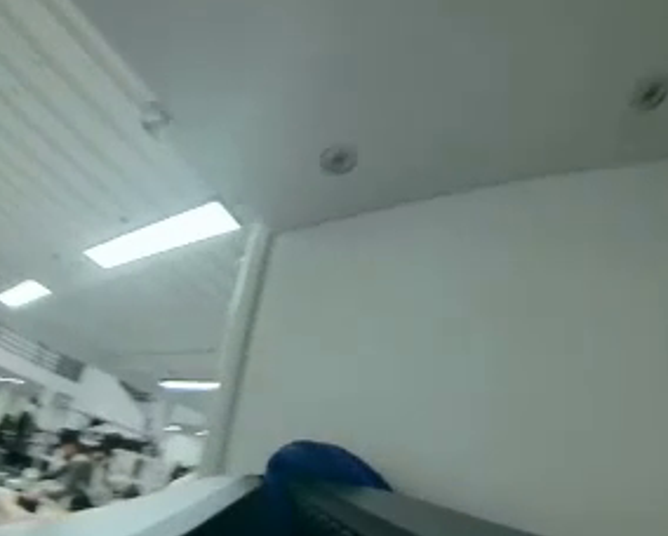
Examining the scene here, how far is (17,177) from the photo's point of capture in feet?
5.268

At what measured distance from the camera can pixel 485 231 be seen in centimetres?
15.9

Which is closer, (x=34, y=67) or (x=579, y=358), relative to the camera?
(x=579, y=358)

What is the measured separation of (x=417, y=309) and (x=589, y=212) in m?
0.088

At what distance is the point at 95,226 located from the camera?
78.55 inches

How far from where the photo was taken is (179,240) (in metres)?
1.806

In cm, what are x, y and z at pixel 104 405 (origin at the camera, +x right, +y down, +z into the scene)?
(-255.8, 152.1, 328.9)

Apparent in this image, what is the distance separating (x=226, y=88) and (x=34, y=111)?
193.0cm

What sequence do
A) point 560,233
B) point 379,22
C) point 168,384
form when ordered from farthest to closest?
1. point 168,384
2. point 560,233
3. point 379,22

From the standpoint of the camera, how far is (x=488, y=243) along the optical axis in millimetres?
156

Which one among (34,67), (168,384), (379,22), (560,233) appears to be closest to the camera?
(379,22)

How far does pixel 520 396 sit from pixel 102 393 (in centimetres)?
439.9

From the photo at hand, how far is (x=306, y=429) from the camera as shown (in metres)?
0.139

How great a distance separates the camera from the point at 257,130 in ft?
0.468

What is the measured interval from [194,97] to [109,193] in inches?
81.12

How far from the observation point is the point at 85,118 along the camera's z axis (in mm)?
1360

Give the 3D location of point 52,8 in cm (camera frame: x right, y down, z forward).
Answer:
(-99.3, -101.9, 94.0)

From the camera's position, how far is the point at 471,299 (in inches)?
5.72

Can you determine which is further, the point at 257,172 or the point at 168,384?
the point at 168,384

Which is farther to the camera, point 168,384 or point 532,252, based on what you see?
point 168,384

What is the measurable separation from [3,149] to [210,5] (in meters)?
2.291

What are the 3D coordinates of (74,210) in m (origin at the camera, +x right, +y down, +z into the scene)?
(-1.595, -0.401, 1.865)

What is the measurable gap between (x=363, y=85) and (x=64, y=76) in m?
1.728
